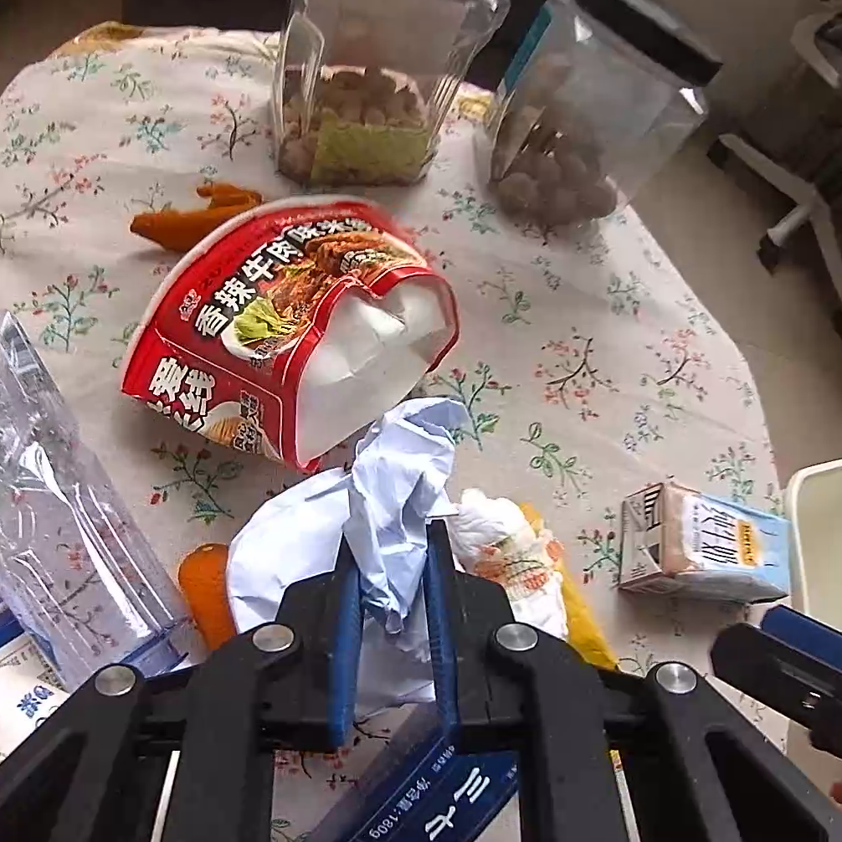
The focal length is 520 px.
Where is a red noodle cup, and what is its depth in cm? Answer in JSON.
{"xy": [305, 318], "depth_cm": 16.9}
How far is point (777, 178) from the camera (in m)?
0.925
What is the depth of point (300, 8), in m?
0.180
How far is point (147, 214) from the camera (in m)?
0.214
